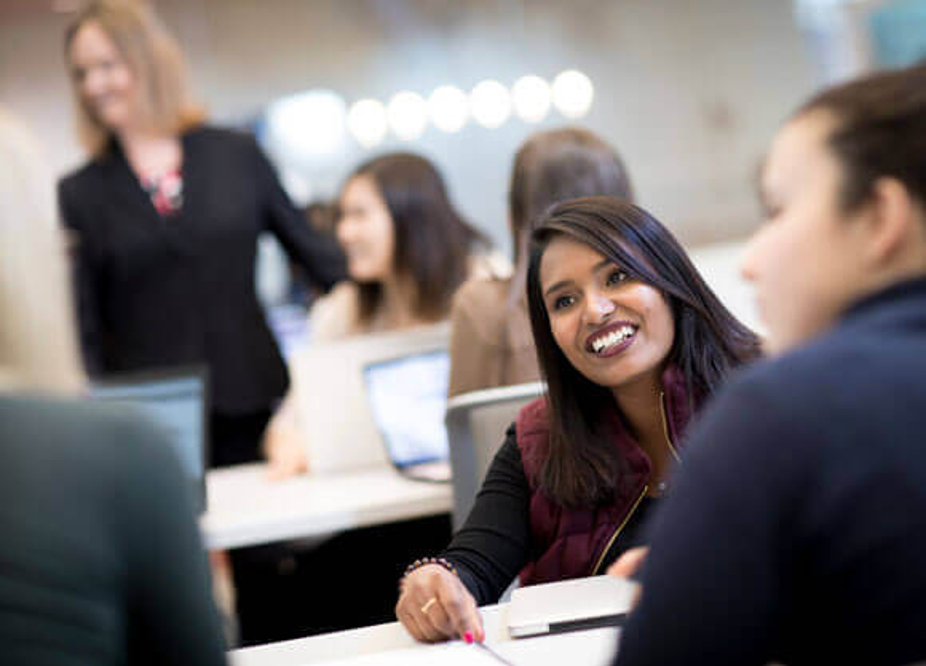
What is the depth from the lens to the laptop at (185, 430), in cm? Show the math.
Edges: (198, 368), (199, 514)
Actual span across the line of sight ≈ 33.9 cm
Span in pixels = √((199 - 198)² + (514 - 368)²) = 146 px
Focal length ≈ 1060 px
Depth = focal length · actual span / span in pixels = 1060 · 33.9 / 146 = 246.1 cm
